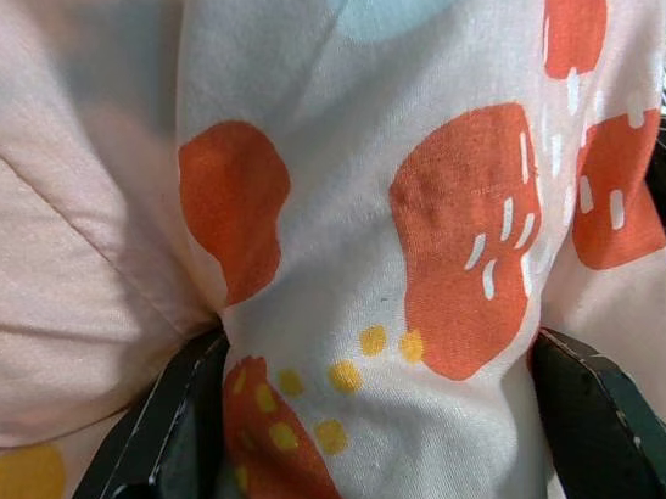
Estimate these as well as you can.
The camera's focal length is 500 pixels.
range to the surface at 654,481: 66 mm.
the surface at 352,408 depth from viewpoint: 74 mm.
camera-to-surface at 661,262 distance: 98 mm.
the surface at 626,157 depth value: 100 mm.
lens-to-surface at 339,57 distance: 66 mm.
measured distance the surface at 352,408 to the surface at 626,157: 75 mm.
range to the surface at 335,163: 68 mm.
